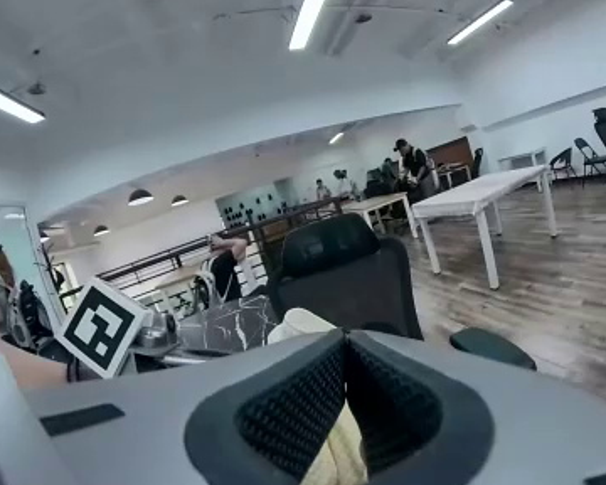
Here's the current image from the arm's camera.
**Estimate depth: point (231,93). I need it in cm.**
About 361.0 cm.

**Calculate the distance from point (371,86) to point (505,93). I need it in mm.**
About 2894 mm.

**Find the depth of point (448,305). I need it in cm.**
About 195.2 cm.

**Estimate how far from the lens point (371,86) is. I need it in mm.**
About 4033 mm.

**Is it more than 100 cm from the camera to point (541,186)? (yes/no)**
Yes.

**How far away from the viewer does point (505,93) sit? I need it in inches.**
About 138.5 in.

